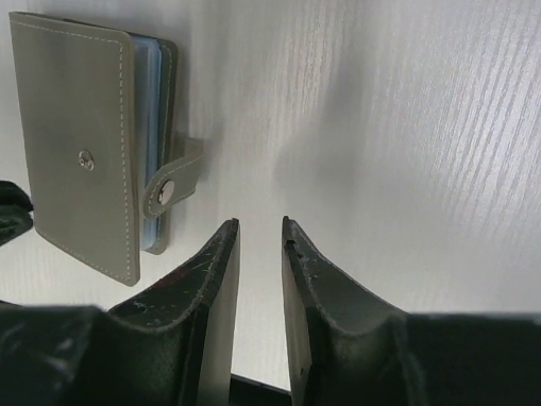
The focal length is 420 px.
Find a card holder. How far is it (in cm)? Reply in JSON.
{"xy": [75, 83], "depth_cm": 15.4}
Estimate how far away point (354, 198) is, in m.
0.17
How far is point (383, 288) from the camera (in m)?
0.18
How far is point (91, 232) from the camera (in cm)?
17.9
